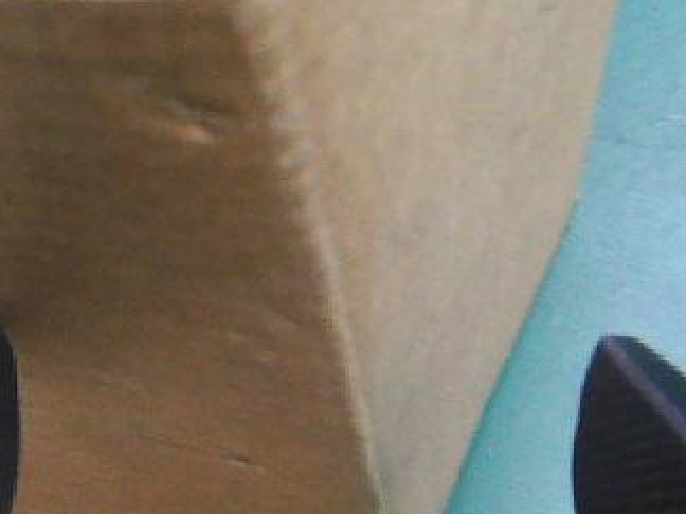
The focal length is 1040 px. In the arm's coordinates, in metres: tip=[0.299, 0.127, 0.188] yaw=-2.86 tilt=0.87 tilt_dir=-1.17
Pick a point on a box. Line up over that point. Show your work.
Box: at (119, 180)
Spot straight below the gripper: (297, 405)
Offset right in the picture ≈ -0.009 m
Offset up in the picture ≈ 0.008 m
Picture right, in the arm's axes = (cos(yaw), sin(yaw)) = (cos(-2.86), sin(-2.86)) = (-0.961, -0.278)
Picture up, in the arm's axes = (-sin(yaw), cos(yaw)) = (0.278, -0.961)
Move = offset right * picture right + offset up * picture up = -0.009 * (-0.961, -0.278) + 0.008 * (0.278, -0.961) = (0.011, -0.005) m
Goal = tip + move = (0.299, 0.127) + (0.011, -0.005) = (0.310, 0.122) m
Distance to move = sqrt(0.011^2 + (-0.005)^2) = 0.012 m
Already lined up (within 0.02 m)? 0.012 < 0.02, so yes
